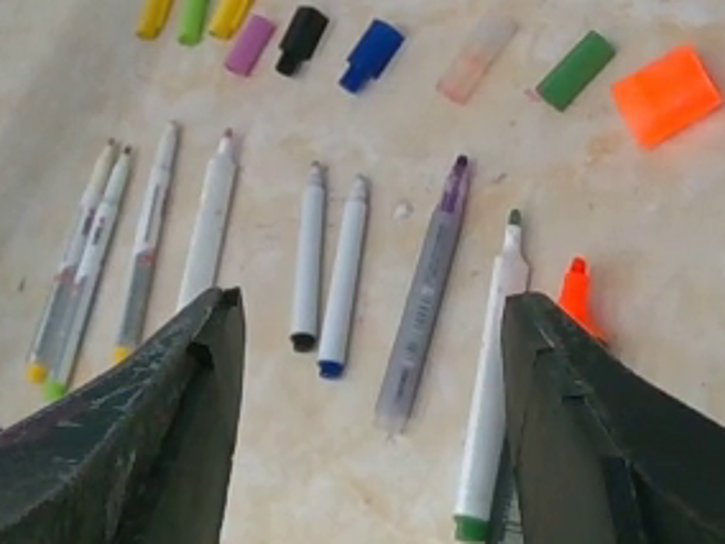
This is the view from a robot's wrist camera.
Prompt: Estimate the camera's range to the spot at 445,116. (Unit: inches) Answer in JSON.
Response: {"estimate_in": 16}

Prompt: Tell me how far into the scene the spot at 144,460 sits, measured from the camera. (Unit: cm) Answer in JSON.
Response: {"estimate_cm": 9}

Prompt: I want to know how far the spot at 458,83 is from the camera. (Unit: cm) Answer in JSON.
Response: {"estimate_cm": 39}

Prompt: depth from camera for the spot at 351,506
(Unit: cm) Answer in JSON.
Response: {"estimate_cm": 35}

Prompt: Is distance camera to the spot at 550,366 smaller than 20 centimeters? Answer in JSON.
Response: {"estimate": true}

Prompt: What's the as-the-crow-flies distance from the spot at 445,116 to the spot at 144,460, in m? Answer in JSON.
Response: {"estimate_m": 0.32}

